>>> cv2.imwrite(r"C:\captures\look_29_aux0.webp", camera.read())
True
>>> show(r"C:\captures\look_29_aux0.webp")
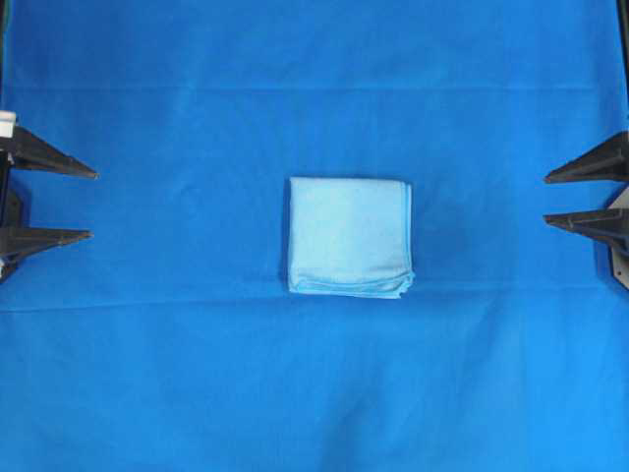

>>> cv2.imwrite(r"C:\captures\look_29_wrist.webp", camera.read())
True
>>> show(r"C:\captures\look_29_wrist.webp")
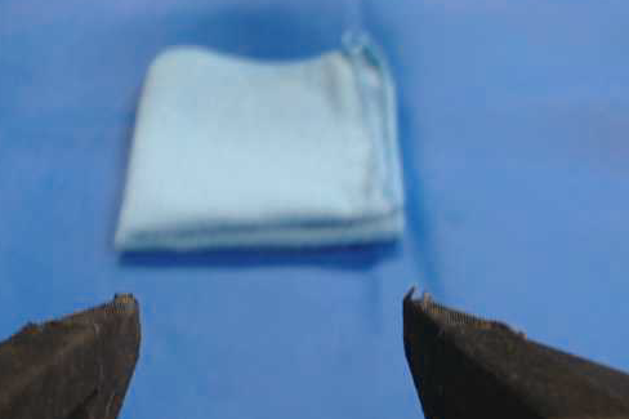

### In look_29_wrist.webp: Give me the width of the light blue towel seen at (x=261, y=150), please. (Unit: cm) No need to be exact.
15 cm.

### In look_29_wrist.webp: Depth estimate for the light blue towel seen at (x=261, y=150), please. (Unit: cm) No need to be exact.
44 cm.

